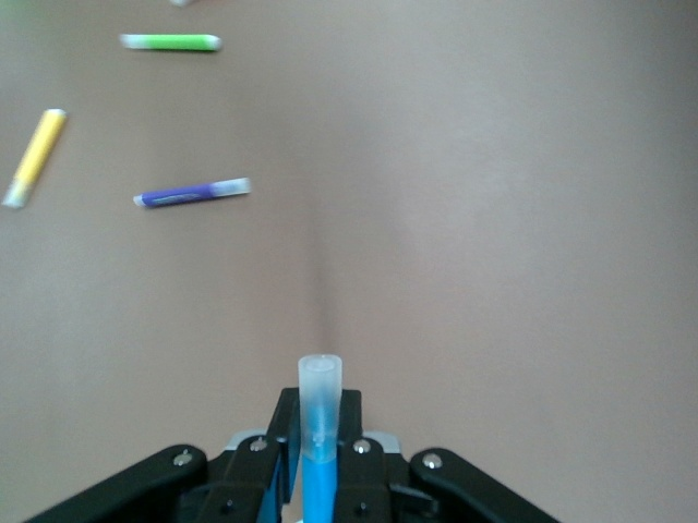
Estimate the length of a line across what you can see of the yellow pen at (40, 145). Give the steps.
Real size ≈ 13.5 cm
Edge pixels: (12, 207), (57, 109)
Apparent size = √((57 − 12)² + (207 − 109)²) = 108 px
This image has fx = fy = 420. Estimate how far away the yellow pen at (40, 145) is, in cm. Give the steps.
Distance = focal length × real size / apparent size = 420 × 13.5 / 108 = 52.5 cm
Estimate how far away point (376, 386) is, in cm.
35.9
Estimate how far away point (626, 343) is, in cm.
31.5
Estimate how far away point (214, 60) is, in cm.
48.2
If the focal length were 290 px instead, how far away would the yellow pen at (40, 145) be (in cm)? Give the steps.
Distance = focal length × real size / apparent size = 290 × 13.5 / 108 = 36.2 cm
